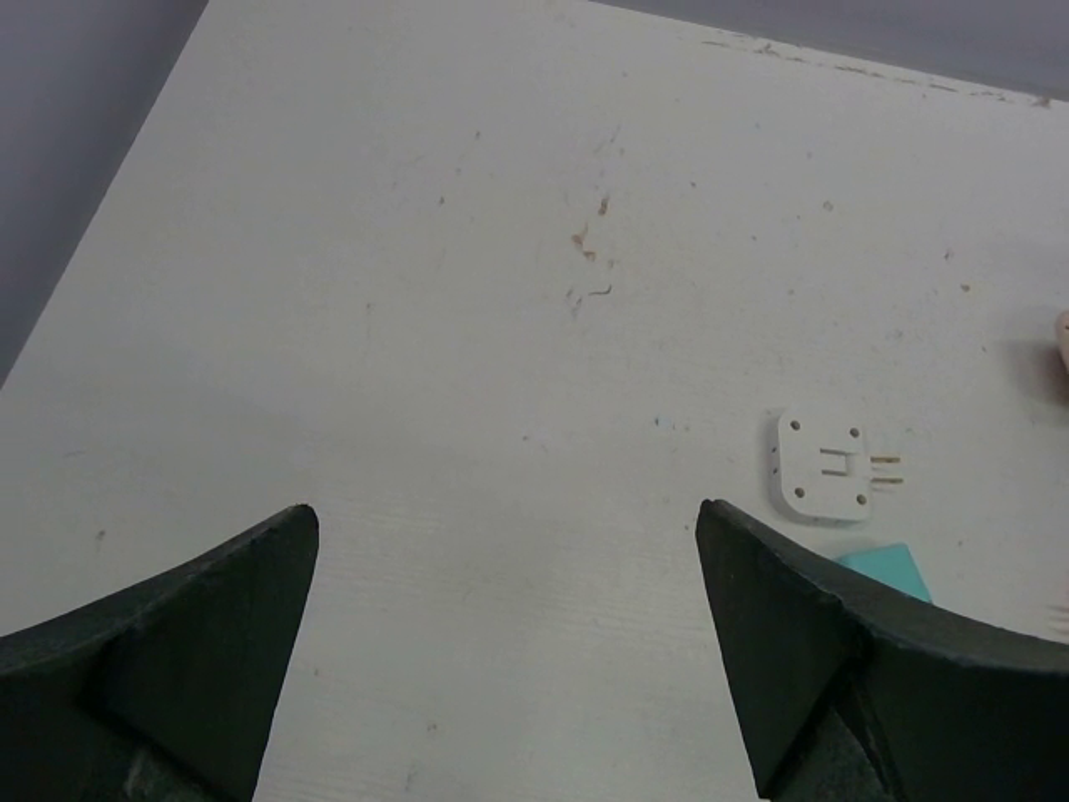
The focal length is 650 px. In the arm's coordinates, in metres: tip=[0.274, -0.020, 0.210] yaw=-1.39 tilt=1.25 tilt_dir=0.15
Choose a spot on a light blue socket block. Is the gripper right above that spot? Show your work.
Light blue socket block: pixel (889, 563)
Where the gripper would land: (490, 609)
Error right in the picture ≈ 0.205 m
Error up in the picture ≈ 0.020 m
Picture right, in the arm's axes = (cos(yaw), sin(yaw)) = (cos(-1.39), sin(-1.39)) = (0.180, -0.984)
Picture up, in the arm's axes = (-sin(yaw), cos(yaw)) = (0.984, 0.180)
Move = error right × picture right + error up × picture up = 0.205 × (0.180, -0.984) + 0.020 × (0.984, 0.180) = (0.057, -0.198) m
Goal = tip + move = (0.274, -0.020) + (0.057, -0.198) = (0.331, -0.218) m
Distance to move = √(0.057² + (-0.198)²) = 0.206 m
Lined up (within 0.02 m)? 0.206 ≥ 0.02, so no
